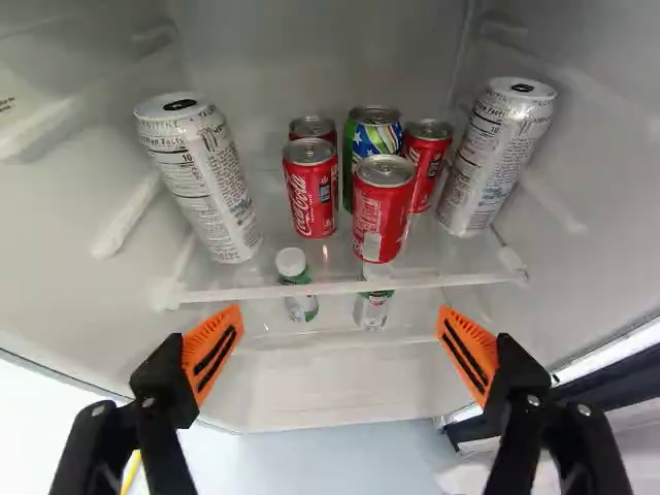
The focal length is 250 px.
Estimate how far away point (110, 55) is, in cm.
20.0
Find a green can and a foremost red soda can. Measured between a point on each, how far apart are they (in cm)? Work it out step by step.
Green can: pixel (372, 129), depth ≈ 24.8 cm
Foremost red soda can: pixel (427, 138), depth ≈ 26.6 cm
Gap in the image plane ≈ 6.2 cm
Depth gap = 26.6 - 24.8 = 1.8 cm
Distance = √(gap in the image plane² + depth gap²) = √(6.2² + 1.8²) = 6.5 cm
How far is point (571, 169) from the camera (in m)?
0.209
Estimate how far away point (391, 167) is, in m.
0.226
